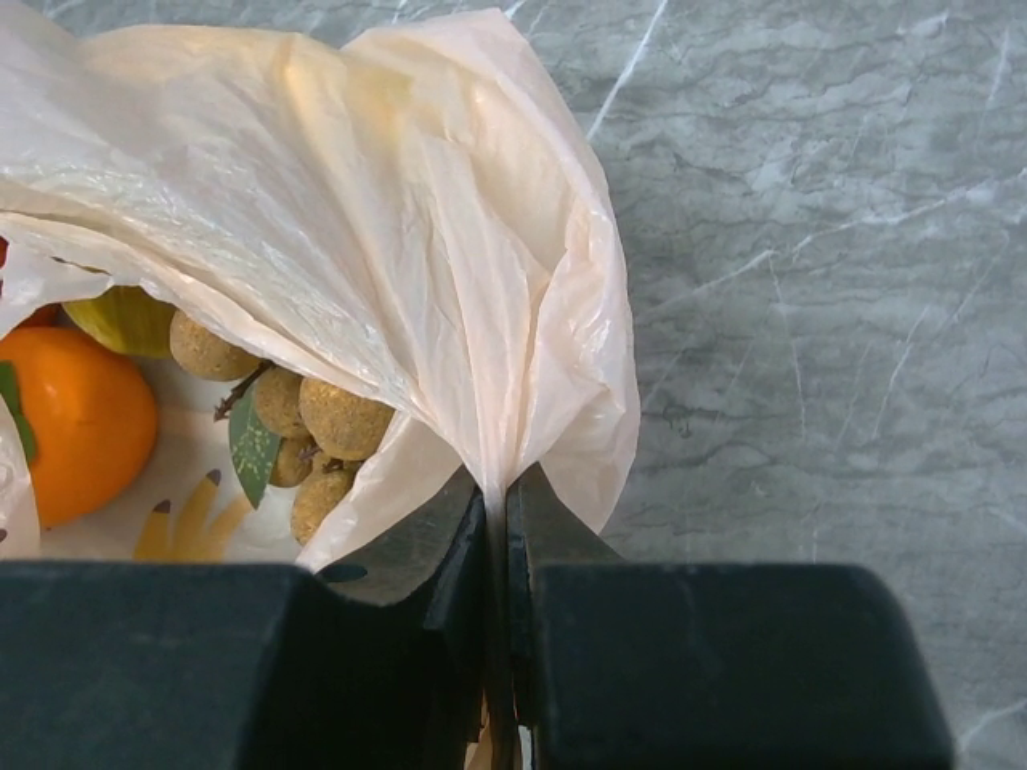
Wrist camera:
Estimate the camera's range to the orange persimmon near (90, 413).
0.233 m

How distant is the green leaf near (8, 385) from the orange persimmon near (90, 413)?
0.026 m

